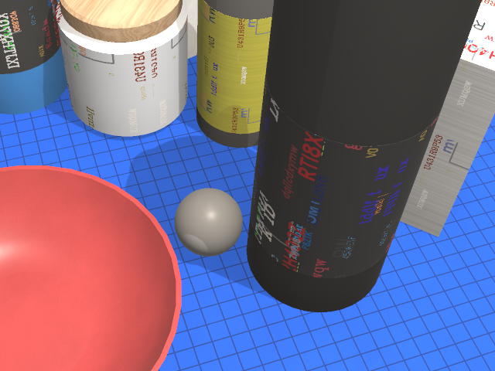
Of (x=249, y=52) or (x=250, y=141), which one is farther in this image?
(x=250, y=141)

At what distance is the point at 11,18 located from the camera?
49.2cm

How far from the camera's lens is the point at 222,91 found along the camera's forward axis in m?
0.510

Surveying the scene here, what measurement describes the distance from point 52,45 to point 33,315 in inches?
7.54

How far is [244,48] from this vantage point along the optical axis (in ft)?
1.563

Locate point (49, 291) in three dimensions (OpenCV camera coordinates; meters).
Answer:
(-0.119, 0.064, 0.464)

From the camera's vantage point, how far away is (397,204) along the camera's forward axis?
403mm

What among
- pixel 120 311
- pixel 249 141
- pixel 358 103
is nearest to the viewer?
pixel 358 103

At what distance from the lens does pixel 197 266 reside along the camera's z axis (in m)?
0.487

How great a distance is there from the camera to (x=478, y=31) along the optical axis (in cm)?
41.6

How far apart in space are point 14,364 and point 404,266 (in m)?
0.246

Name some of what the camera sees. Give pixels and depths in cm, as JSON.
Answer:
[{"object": "ball", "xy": [208, 222], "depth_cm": 46.1}]

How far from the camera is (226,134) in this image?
54.1cm

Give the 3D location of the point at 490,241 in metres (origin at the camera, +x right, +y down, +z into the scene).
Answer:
(0.162, 0.037, 0.513)

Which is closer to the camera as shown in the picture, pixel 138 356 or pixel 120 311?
pixel 138 356

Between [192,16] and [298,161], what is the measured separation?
0.792ft

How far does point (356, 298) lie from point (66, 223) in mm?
186

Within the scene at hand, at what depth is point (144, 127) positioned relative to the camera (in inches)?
21.22
